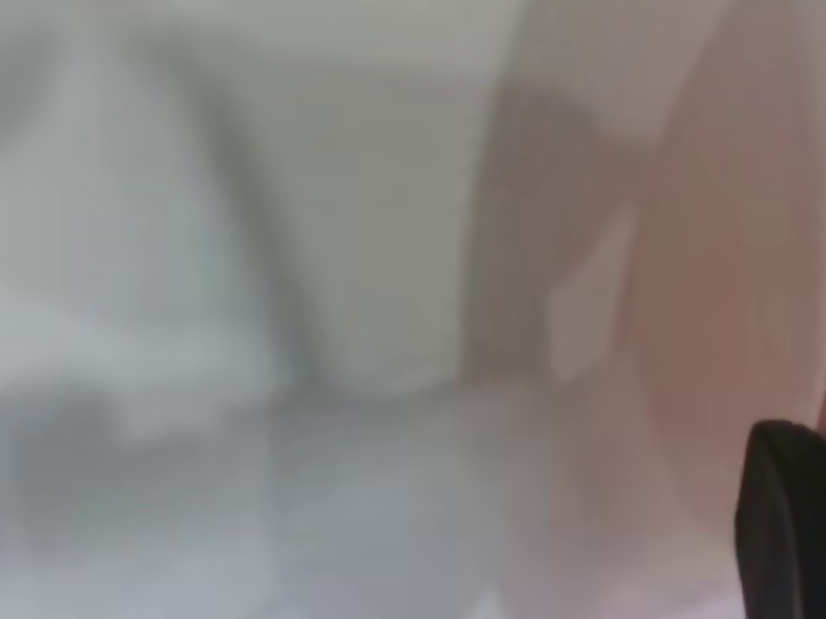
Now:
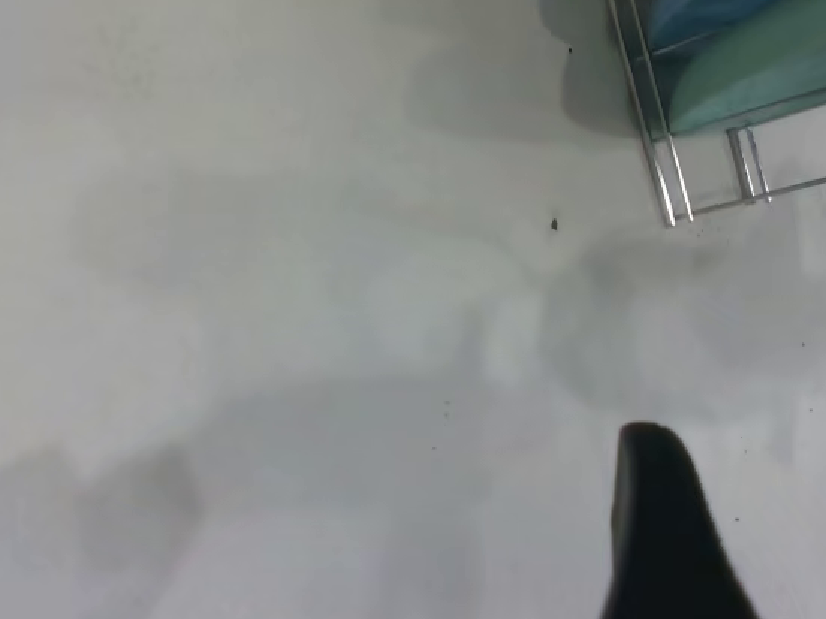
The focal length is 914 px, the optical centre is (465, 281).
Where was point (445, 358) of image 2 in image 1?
out of view
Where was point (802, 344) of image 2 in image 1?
out of view
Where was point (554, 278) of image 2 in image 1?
out of view
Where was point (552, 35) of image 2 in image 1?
out of view
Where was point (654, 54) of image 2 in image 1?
out of view
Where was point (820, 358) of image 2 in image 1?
out of view
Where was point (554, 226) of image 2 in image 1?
out of view
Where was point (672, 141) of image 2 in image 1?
out of view
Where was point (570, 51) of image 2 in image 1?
out of view
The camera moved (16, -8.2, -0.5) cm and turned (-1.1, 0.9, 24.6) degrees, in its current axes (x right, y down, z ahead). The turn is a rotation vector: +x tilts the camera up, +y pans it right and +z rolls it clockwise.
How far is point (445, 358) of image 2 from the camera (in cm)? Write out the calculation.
Same point in image 1: out of view, so can't triangulate
Depth by eye ≈ 29.4 cm
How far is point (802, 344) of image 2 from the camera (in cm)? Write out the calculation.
Same point in image 1: out of view, so can't triangulate
Depth by eye ≈ 46.4 cm
